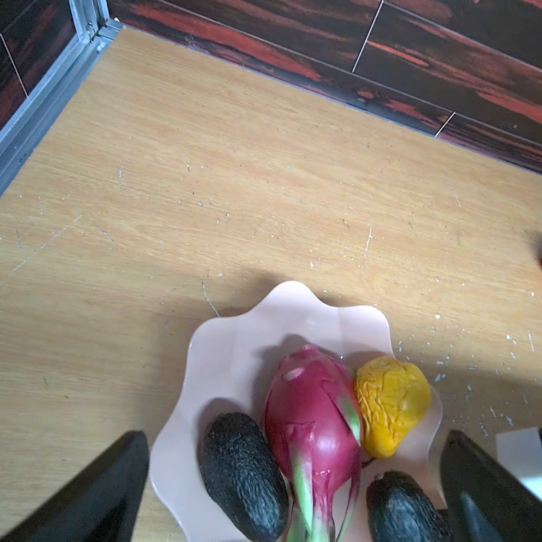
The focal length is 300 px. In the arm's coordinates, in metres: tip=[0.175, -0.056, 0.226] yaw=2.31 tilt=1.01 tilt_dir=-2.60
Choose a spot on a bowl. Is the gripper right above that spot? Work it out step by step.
Bowl: at (241, 338)
Spot straight below the gripper: (219, 447)
Offset right in the image ≈ 0.015 m
Offset up in the image ≈ 0.086 m
Image right, in the arm's axes = (cos(yaw), sin(yaw)) = (cos(2.31), sin(2.31)) = (-0.674, 0.739)
Image up, in the arm's axes = (-sin(yaw), cos(yaw)) = (-0.739, -0.674)
Move = offset right × image right + offset up × image up = 0.015 × (-0.674, 0.739) + 0.086 × (-0.739, -0.674) = (-0.074, -0.047) m
New position = tip + move = (0.175, -0.056) + (-0.074, -0.047) = (0.101, -0.103) m
Distance to move = √((-0.074)² + (-0.047)²) = 0.088 m
Lined up (within 0.02 m)? 0.088 ≥ 0.02, so no
